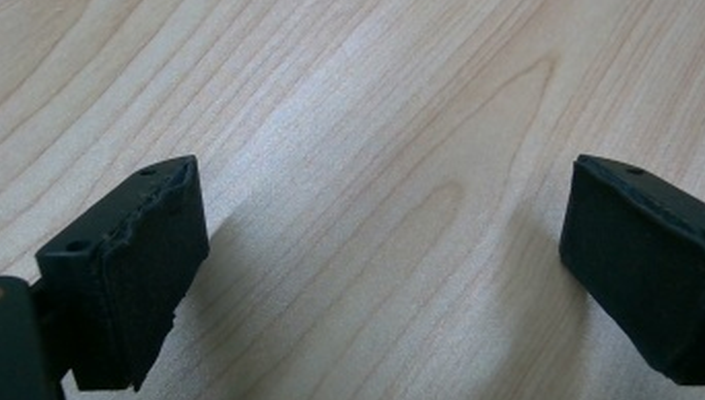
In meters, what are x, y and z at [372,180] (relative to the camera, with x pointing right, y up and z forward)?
(0.005, 0.005, 0.108)

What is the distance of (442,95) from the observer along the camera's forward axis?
117 mm

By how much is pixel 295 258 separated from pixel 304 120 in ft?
0.119

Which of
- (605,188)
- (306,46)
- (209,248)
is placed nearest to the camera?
(605,188)

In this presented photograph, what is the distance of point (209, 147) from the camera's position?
0.111m

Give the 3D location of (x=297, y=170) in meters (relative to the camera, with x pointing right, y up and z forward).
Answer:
(-0.013, 0.007, 0.109)

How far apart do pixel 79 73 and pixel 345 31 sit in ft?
0.240

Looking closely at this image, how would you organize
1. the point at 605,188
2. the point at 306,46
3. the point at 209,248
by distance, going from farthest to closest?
the point at 306,46 > the point at 209,248 > the point at 605,188

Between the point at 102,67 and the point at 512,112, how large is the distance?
11.0 cm

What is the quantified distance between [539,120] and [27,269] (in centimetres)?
12.7

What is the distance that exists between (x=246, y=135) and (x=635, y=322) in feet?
0.300

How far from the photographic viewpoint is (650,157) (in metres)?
0.110

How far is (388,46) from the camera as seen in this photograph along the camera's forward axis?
124 mm

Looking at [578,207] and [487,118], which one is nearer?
[578,207]

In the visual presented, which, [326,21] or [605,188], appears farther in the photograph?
[326,21]

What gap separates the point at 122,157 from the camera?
4.34 inches

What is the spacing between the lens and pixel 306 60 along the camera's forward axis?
0.122 metres

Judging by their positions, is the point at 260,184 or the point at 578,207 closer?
the point at 578,207

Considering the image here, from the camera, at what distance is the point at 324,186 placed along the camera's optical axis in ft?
0.352

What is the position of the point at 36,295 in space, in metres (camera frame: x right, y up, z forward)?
(-0.045, -0.014, 0.063)

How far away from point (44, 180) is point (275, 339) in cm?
6.9

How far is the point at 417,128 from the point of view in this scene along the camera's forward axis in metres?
0.113

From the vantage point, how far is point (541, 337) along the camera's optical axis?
0.094m
